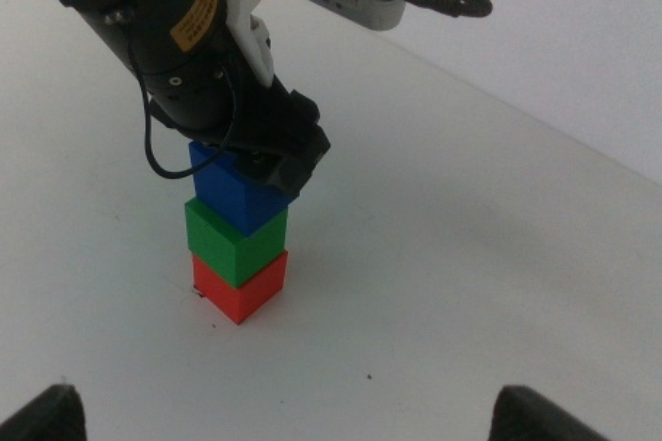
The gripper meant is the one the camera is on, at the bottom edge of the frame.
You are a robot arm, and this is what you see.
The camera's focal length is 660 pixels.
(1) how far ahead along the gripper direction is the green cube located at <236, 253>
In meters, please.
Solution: 0.302 m or so.
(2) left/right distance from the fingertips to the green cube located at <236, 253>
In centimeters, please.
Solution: From here, 1.7 cm left.
